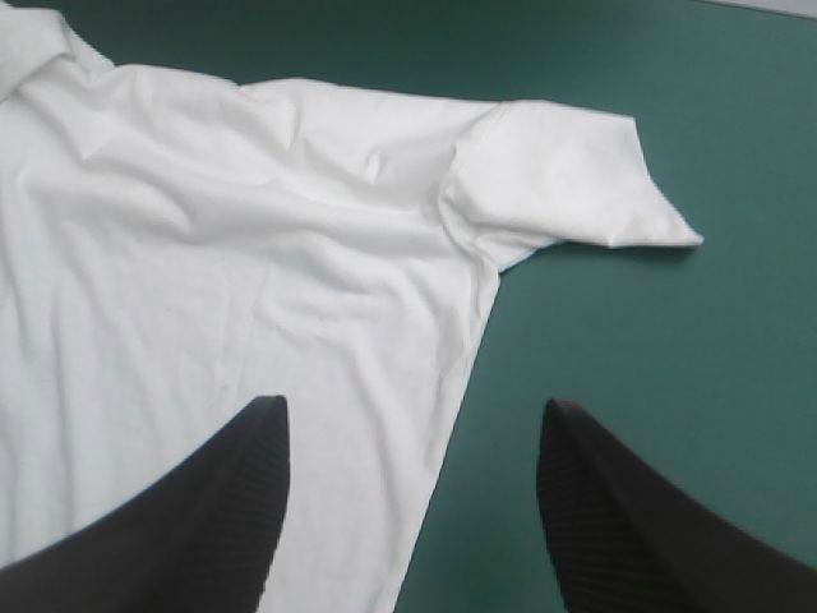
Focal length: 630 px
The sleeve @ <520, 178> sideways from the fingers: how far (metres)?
right by 0.08
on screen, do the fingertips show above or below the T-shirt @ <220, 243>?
below
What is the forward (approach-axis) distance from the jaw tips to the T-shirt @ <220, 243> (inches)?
13
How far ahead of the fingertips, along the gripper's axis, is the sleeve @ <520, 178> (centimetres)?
34
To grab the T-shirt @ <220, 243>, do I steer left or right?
left
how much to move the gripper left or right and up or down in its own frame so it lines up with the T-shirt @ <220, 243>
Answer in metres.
left by 0.14, down by 0.07
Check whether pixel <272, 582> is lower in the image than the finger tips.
yes
